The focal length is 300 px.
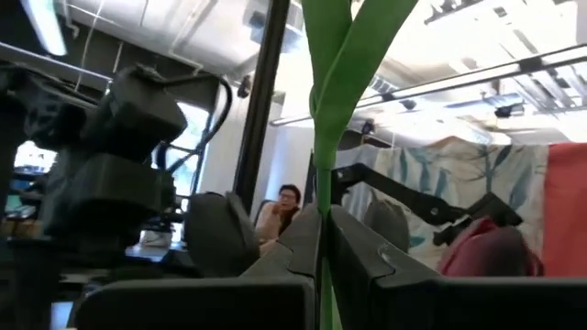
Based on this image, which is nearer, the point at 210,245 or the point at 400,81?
the point at 210,245

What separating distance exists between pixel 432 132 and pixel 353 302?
4143mm

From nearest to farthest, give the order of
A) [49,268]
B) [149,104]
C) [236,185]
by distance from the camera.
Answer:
[49,268], [149,104], [236,185]

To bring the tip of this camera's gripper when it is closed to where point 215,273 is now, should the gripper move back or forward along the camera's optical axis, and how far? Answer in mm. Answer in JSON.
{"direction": "forward", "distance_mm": 26}

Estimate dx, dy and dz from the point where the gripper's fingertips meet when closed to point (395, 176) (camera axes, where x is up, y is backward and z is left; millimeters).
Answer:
(-41, -2011, -699)

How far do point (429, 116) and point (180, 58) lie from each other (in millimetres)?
3320

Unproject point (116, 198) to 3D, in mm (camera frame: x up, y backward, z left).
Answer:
(-20, -195, 119)

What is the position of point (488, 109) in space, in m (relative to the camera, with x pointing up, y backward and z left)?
(0.600, -3.015, -1.967)

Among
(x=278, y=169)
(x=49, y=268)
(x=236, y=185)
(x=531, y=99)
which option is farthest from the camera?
(x=278, y=169)

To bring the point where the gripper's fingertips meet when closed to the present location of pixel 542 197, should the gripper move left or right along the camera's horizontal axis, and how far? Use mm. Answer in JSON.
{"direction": "right", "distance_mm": 1179}

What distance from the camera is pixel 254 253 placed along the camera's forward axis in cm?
13.7

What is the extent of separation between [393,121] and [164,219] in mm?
4170

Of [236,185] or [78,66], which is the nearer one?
[236,185]

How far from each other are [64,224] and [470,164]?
1922 millimetres

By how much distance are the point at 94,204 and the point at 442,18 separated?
98.50 inches

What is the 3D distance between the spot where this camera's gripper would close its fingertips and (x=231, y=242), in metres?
0.05

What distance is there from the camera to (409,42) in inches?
106.17

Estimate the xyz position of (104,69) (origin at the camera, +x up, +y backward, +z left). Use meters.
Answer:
(1.149, -3.413, 2.234)

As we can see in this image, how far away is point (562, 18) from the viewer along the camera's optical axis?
1.79 metres

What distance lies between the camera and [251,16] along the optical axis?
2726mm

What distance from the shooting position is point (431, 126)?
3.82 meters

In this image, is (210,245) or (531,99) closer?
(210,245)

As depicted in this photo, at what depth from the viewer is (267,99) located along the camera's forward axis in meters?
0.59

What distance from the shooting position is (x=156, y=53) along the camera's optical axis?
148.87 inches

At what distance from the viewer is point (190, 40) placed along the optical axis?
3.56m

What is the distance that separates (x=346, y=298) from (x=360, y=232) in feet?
0.06

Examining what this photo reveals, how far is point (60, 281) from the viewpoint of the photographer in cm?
18.2
